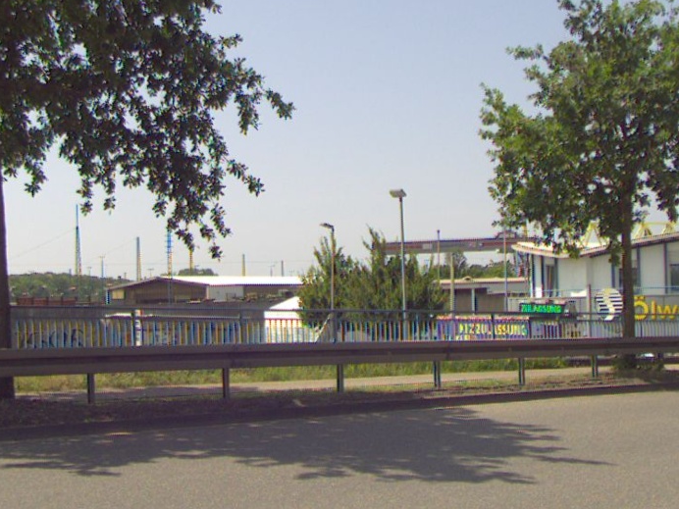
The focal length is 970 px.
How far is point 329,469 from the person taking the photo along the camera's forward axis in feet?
26.8

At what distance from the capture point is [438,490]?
753 cm

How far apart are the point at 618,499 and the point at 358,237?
127ft

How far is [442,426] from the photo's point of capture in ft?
36.7

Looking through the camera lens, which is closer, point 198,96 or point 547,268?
point 198,96

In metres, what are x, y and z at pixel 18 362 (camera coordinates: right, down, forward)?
(-3.56, 1.15, 10.35)

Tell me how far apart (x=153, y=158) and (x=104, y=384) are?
3.29m

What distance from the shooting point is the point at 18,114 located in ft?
46.5

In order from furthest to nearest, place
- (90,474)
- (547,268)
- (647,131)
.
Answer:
(547,268) → (647,131) → (90,474)

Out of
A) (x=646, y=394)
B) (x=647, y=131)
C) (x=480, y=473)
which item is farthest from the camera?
(x=647, y=131)

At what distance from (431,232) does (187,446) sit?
39.3m

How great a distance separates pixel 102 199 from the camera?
11.2 meters

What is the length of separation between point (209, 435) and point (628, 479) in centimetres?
410

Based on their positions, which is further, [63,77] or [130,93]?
[130,93]

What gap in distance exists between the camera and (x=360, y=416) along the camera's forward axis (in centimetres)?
1186

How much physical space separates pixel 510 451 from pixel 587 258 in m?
39.7

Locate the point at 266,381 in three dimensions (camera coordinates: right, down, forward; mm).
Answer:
(-1179, 1943, 15246)

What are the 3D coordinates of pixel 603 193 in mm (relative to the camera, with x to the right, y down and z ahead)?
(5078, -1109, 19418)

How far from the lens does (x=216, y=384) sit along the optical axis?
1419 cm

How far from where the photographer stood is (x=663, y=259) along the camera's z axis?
46131 mm

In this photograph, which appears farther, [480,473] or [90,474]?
[480,473]

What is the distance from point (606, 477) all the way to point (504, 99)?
11.1m

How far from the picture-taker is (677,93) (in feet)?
59.1
